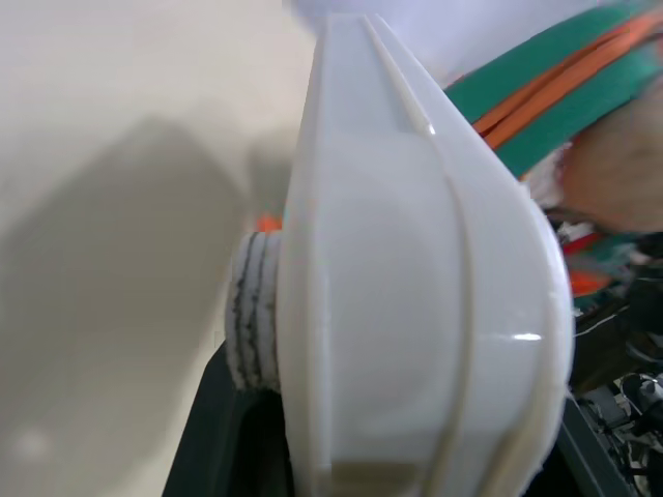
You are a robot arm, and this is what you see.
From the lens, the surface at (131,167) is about 218mm away.
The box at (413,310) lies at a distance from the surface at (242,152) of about 254mm.
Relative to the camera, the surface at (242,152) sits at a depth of 288mm.
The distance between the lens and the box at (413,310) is 57mm.
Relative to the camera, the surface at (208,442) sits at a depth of 60mm.
